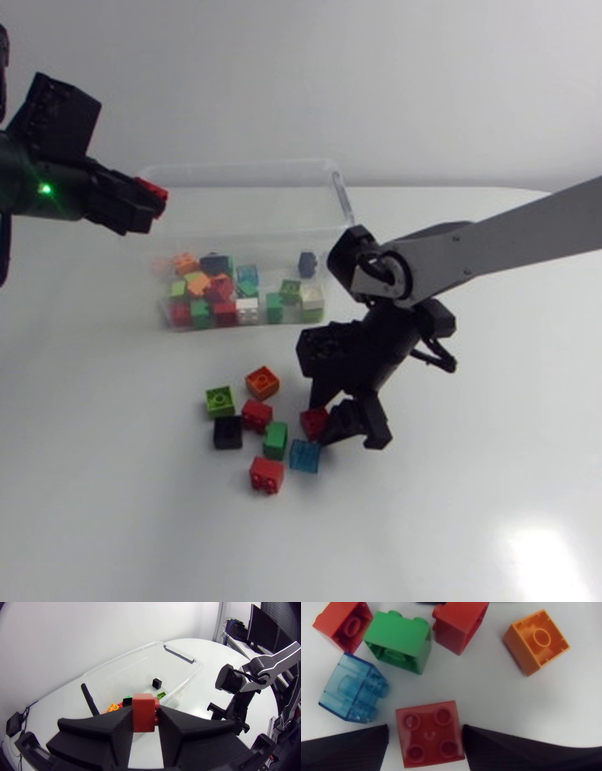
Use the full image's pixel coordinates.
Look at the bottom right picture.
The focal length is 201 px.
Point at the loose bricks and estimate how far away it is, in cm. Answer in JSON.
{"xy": [398, 640], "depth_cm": 9.8}
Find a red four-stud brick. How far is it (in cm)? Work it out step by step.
Location: (431, 733)
Edges: (399, 739), (460, 730)
Size in the image = √((460 − 399)² + (739 − 730)²) = 62 px
True size ≈ 3.1 cm
Distance = focal length × true size ÷ size in the image = 201 × 3.1 ÷ 62 = 10.1 cm
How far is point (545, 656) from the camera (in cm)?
10.8
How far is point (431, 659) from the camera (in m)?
0.13
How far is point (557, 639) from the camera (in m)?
0.11
